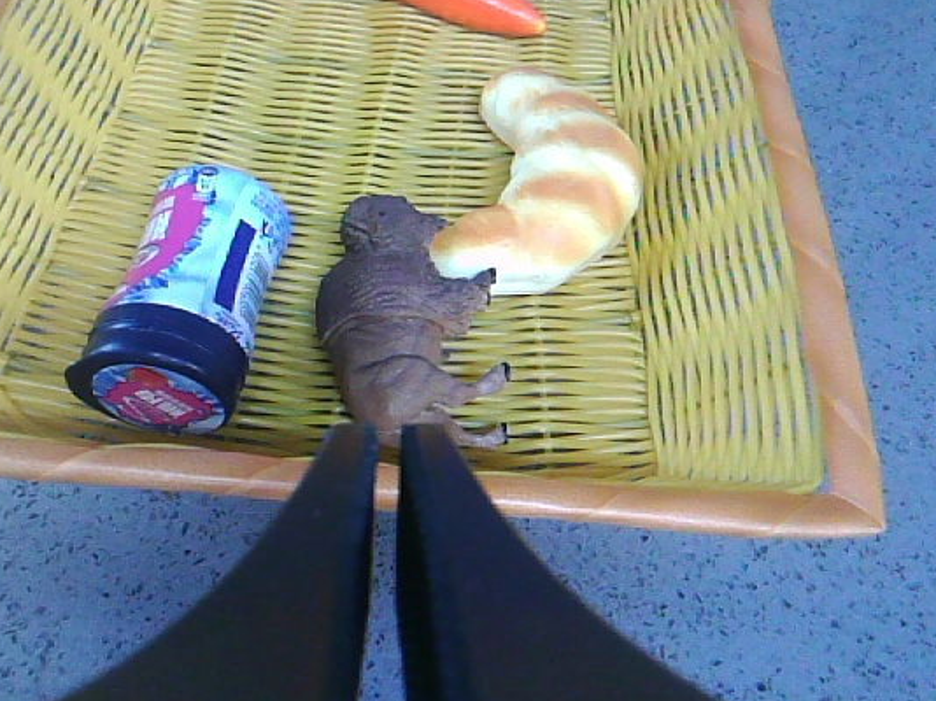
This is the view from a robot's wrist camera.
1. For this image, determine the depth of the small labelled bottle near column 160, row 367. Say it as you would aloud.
Ten inches.
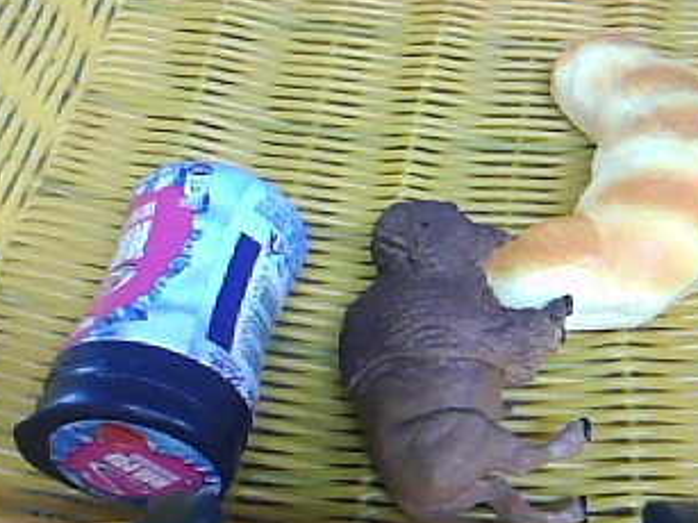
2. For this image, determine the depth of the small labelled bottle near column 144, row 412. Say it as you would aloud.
Ten inches.
